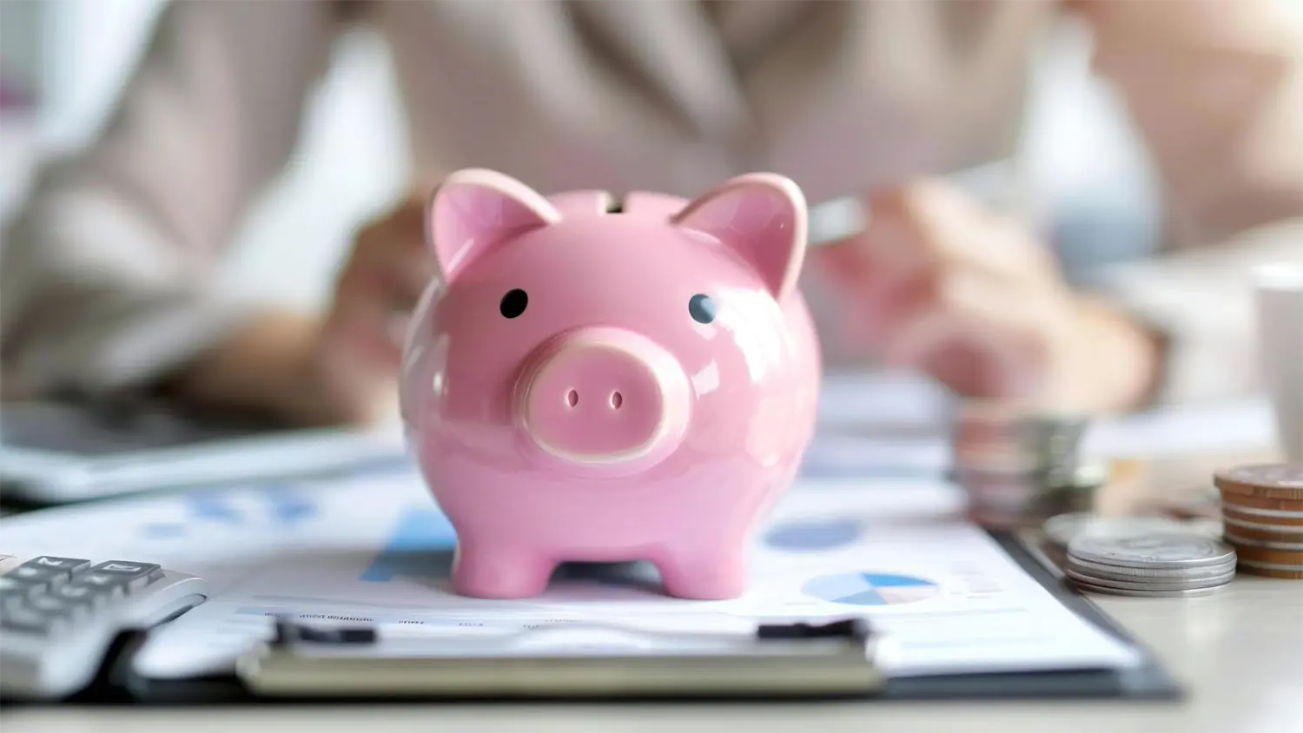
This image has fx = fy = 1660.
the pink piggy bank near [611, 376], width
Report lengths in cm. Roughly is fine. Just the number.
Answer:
10
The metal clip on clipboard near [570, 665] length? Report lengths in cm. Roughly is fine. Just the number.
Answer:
12
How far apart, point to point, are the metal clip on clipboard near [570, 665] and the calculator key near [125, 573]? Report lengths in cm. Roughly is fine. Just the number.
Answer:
10
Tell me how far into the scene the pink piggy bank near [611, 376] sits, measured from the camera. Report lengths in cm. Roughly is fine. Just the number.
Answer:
33
